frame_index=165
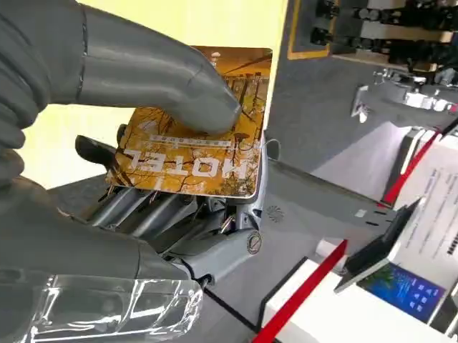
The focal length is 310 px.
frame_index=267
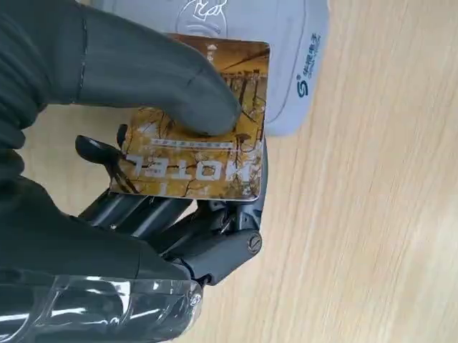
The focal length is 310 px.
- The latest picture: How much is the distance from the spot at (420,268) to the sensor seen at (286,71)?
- About 234 millimetres
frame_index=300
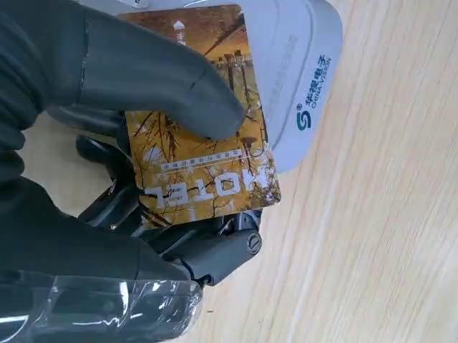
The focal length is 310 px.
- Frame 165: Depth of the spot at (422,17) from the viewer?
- About 1674 millimetres
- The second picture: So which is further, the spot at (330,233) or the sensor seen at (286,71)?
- The spot at (330,233)
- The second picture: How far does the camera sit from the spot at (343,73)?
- About 204 millimetres
